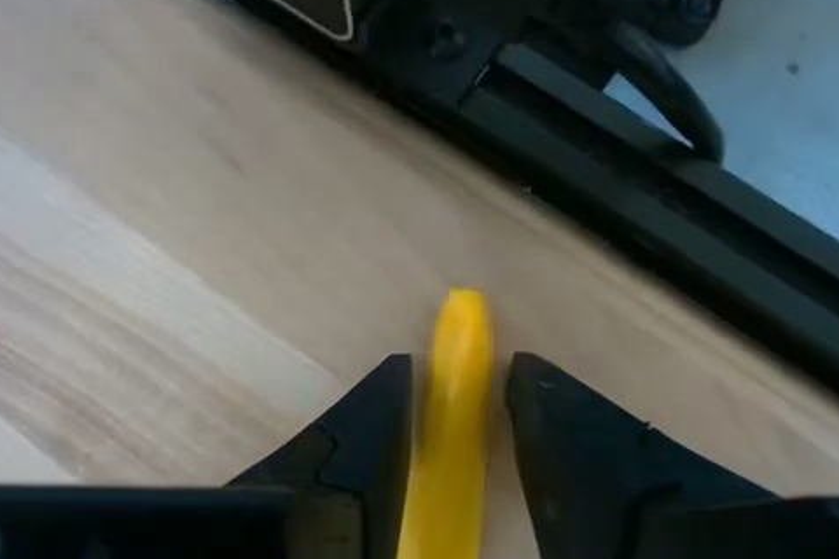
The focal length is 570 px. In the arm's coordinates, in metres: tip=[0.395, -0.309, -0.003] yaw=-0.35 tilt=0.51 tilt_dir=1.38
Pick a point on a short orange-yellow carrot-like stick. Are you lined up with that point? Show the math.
Short orange-yellow carrot-like stick: at (450, 432)
Where the gripper would land: (464, 378)
Error right in the image ≈ -0.003 m
Error up in the image ≈ -0.010 m
Image right, in the arm's axes = (cos(yaw), sin(yaw)) = (cos(-0.35), sin(-0.35)) = (0.939, -0.343)
Image up, in the arm's axes = (-sin(yaw), cos(yaw)) = (0.343, 0.939)
Move = error right × image right + error up × image up = -0.003 × (0.939, -0.343) + (-0.010) × (0.343, 0.939) = (-0.006, -0.008) m
New position = tip + move = (0.395, -0.309) + (-0.006, -0.008) = (0.389, -0.317) m
Length of the move = √((-0.006)² + (-0.008)²) = 0.010 m
Lined up (within 0.02 m)? 0.010 < 0.02, so yes
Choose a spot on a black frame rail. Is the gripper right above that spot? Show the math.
Black frame rail: at (722, 222)
Where the gripper would land: (464, 378)
Error right in the image ≈ 0.052 m
Error up in the image ≈ 0.031 m
Image right, in the arm's axes = (cos(yaw), sin(yaw)) = (cos(-0.35), sin(-0.35)) = (0.939, -0.343)
Image up, in the arm's axes = (-sin(yaw), cos(yaw)) = (0.343, 0.939)
Move = error right × image right + error up × image up = 0.052 × (0.939, -0.343) + 0.031 × (0.343, 0.939) = (0.059, 0.011) m
New position = tip + move = (0.395, -0.309) + (0.059, 0.011) = (0.454, -0.298) m
Length of the move = √(0.059² + 0.011²) = 0.060 m
Lined up (within 0.02 m)? 0.060 ≥ 0.02, so no
